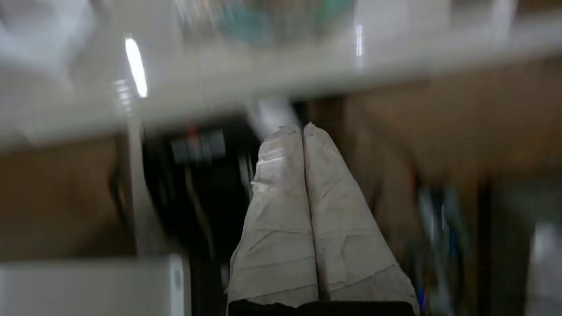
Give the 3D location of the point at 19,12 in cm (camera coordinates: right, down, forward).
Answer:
(-44.6, -24.8, 58.4)

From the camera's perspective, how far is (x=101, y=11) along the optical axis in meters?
0.540

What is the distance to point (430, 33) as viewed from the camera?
0.507 m

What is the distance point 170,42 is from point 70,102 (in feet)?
0.754

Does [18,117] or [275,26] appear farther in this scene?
[18,117]

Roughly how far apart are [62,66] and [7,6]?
0.132 m

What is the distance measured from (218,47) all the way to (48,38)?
330 millimetres

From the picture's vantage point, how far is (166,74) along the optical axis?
0.576 metres

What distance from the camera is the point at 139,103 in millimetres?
600

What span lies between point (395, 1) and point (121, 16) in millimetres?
422

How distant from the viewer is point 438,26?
1.656ft

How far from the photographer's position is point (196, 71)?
56.6 centimetres

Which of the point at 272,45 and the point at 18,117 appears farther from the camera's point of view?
the point at 18,117

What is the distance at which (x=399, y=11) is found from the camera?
0.504m

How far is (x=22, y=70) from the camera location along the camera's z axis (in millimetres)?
616

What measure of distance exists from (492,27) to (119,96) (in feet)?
1.816

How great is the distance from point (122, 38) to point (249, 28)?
0.239 meters

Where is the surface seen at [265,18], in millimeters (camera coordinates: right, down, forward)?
(-21, -184, 464)

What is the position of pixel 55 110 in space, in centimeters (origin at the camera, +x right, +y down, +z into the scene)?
(-41.7, -8.7, 63.2)

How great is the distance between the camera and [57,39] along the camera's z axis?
0.585 m
